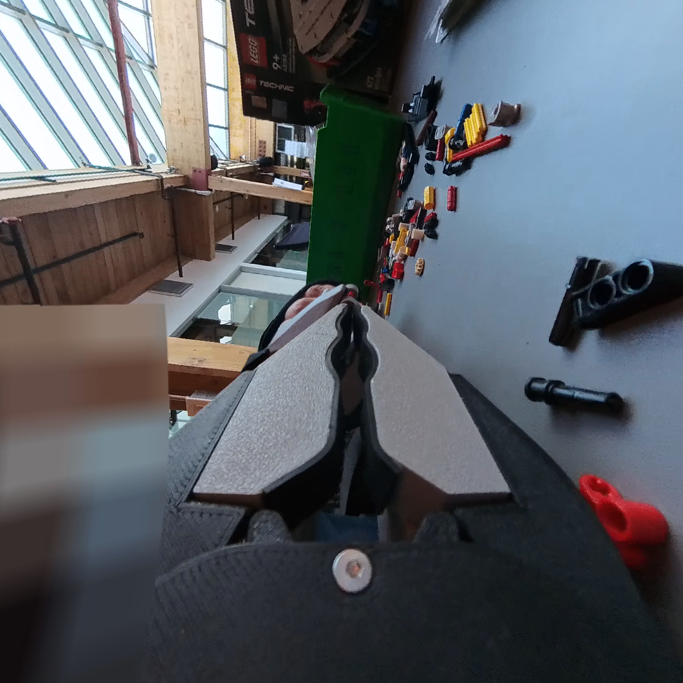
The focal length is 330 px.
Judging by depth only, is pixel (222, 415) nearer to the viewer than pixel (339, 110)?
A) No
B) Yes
B

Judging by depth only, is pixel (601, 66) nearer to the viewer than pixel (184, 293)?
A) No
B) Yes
B

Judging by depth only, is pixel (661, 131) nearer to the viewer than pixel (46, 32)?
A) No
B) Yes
B

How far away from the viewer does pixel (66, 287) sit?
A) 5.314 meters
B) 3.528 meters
B

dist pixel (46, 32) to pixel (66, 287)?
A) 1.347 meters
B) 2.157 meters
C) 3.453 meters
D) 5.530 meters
C

